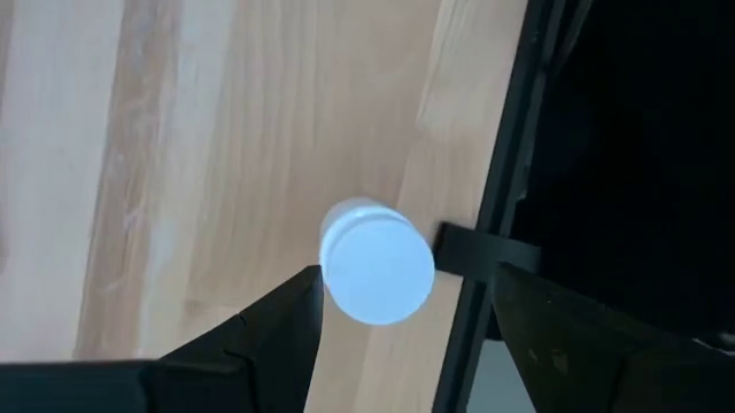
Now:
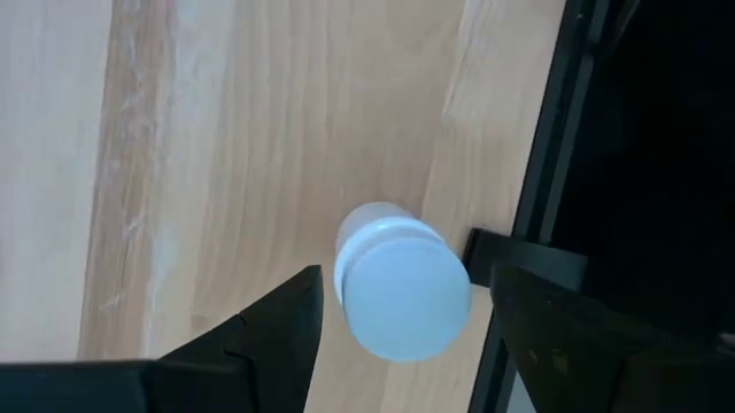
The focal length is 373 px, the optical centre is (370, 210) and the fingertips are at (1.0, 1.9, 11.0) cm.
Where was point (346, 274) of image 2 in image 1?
[329, 254]
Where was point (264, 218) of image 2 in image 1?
[256, 211]
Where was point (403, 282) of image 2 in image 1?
[378, 259]
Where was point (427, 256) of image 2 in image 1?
[398, 238]
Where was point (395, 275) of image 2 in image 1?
[371, 252]
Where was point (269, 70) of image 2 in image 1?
[262, 80]
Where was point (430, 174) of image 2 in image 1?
[404, 174]
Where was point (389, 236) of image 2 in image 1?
[366, 220]
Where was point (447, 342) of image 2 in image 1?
[414, 308]
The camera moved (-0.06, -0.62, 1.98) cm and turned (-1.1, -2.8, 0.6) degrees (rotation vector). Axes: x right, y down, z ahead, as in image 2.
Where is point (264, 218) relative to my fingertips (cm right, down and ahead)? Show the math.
Same point in image 1: (256, 211)
Lens distortion: small
With the camera's turn undone = (256, 211) rotated by (1.1, 2.8, -0.6) degrees = (276, 205)
Disparity in y = 205 - 218 = -13 px
Pixels from centre = 205 - 210 = -5 px
Depth = (focal length × move down - pixels from centre × move ahead) / disparity = (373 × (-0.62) - (-5) × 1.98) / (-13) = (-231.26 - (-9.9)) / (-13) = -221.36 / (-13) = 17.0 cm
Right of the camera = (x - centre x) × depth / focal length = (264 - 370) × 17.0 / 373 = -4.8 cm
Down from the camera = (y - centre y) × depth / focal length = (218 - 210) × 17.0 / 373 = 0.4 cm
Offset = (right, down, depth) - fingertips = (-4.8, 0.4, 17.0) - (1.0, 1.9, 11.0) = (-5.8, -1.5, 6.0) cm
Would closing now pinch that exact spot? no
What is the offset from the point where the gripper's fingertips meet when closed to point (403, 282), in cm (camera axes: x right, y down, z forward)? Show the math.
Same point in image 1: (378, 259)
Lens distortion: small
With the camera's turn undone = (378, 259) rotated by (1.1, 2.8, -0.6) degrees = (397, 252)
Disparity in y = 252 - 282 = -30 px
Pixels from centre = 252 - 210 = 42 px
Depth = (focal length × move down - pixels from centre × move ahead) / disparity = (373 × (-0.62) - 42 × 1.98) / (-30) = (-231.26 - 83.16) / (-30) = -314.42 / (-30) = 10.5 cm
Right of the camera = (x - centre x) × depth / focal length = (403 - 370) × 10.5 / 373 = 0.9 cm
Down from the camera = (y - centre y) × depth / focal length = (282 - 210) × 10.5 / 373 = 2.0 cm
Offset = (right, down, depth) - fingertips = (0.9, 2.0, 10.5) - (1.0, 1.9, 11.0) = (-0.1, 0.1, -0.5) cm
Would closing now pinch that exact spot? yes
